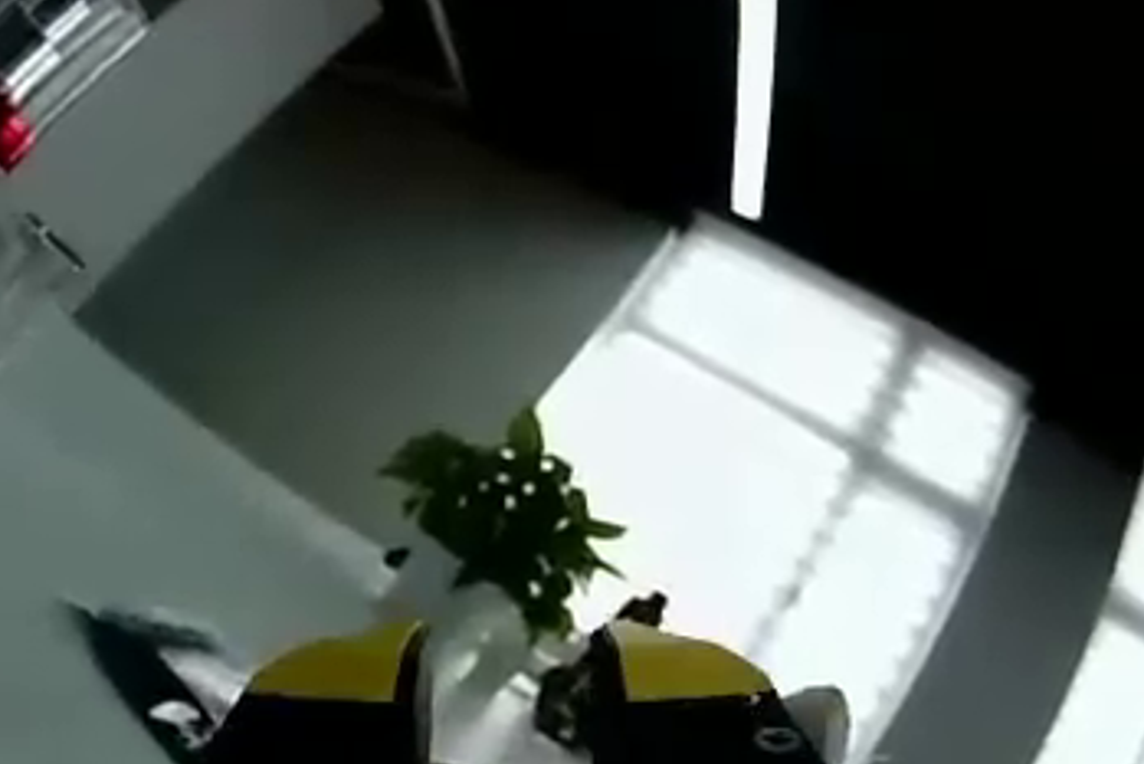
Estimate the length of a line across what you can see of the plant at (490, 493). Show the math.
Real size: about 31.2 cm
Opposite edges: (445, 433), (569, 598)
Apparent size = sqrt((569 - 445)^2 + (598 - 433)^2) = 206 px
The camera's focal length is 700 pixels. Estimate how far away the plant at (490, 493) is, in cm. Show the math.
Depth = focal length * real size / apparent size = 700 * 31.2 / 206 = 106.0 cm
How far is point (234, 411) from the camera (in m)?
2.802
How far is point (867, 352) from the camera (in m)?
2.520
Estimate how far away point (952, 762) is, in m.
1.601
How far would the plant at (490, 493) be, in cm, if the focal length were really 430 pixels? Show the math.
Depth = focal length * real size / apparent size = 430 * 31.2 / 206 = 65.1 cm
